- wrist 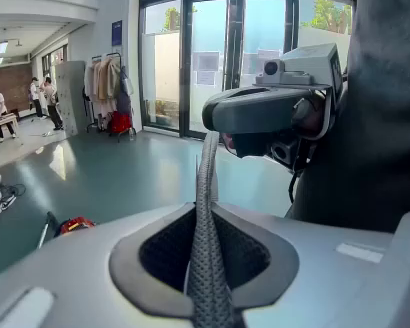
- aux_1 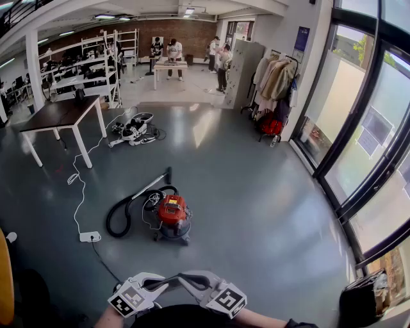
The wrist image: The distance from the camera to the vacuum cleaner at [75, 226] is 65 centimeters.
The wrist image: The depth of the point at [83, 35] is 193 centimeters.
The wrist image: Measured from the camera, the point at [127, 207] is 135 centimeters away.
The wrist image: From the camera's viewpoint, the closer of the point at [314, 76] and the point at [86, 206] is the point at [314, 76].
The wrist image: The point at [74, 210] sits 117 centimeters from the camera.
